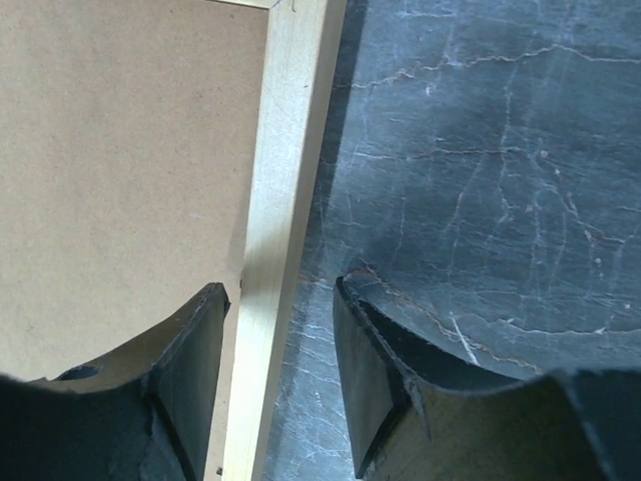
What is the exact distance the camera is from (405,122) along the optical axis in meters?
0.12

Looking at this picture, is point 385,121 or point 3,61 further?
point 3,61

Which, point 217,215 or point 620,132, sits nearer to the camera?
point 620,132

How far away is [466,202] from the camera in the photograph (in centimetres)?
12.6

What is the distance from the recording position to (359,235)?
0.14 m

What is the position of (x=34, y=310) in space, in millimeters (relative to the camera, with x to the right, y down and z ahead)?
(-158, 39, 226)

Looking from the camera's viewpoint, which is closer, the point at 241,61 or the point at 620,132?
the point at 620,132

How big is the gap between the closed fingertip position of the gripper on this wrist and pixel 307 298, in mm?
16

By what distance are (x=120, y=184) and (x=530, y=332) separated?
152 mm

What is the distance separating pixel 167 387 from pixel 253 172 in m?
0.08

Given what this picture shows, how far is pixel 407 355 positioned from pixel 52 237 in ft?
0.59

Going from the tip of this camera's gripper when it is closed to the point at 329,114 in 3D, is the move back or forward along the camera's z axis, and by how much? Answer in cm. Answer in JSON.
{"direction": "back", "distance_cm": 1.9}

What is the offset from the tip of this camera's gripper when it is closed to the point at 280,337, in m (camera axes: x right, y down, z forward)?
(-0.001, 0.020, 0.017)

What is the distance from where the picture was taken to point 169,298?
0.18m

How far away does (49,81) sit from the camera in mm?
156

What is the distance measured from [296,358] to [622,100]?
13.2cm

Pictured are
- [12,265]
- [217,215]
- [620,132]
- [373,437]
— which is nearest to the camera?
[373,437]

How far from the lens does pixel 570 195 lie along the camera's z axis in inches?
4.57

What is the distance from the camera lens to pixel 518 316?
0.439ft

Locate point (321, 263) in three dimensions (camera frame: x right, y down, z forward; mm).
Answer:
(0, 8, 152)

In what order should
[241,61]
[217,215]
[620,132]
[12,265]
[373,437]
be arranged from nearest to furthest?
[373,437], [620,132], [241,61], [217,215], [12,265]

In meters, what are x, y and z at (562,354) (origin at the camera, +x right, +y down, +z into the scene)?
(0.071, 0.034, 0.134)

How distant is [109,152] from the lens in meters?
0.16

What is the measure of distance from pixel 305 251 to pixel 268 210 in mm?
21

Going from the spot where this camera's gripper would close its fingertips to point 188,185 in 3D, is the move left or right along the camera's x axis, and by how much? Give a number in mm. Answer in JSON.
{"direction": "left", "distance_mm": 33}

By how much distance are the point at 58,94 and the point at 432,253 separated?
0.486 feet

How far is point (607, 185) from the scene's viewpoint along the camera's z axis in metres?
0.11
